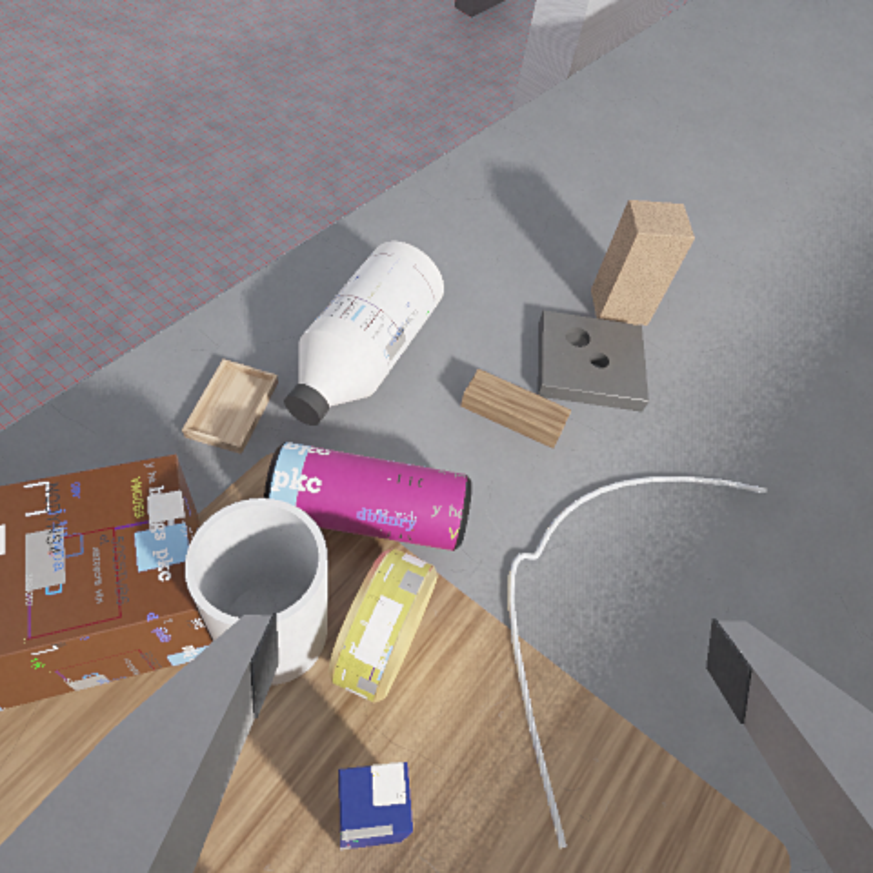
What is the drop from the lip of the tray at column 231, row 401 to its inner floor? Roughly 8 mm.
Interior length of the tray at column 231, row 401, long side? Roughly 66 mm.
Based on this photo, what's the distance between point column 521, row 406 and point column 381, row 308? Roughly 132 mm.
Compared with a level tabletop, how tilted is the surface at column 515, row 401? Roughly 0°.
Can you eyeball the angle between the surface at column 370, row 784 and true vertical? Roughly 90°.
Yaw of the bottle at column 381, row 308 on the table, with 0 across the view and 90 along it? Roughly 63°.
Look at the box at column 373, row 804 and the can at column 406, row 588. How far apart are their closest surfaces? Roughly 38 mm.
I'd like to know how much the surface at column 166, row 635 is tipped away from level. Roughly 90°.
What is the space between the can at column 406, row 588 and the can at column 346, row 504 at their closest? Roughly 21 mm.
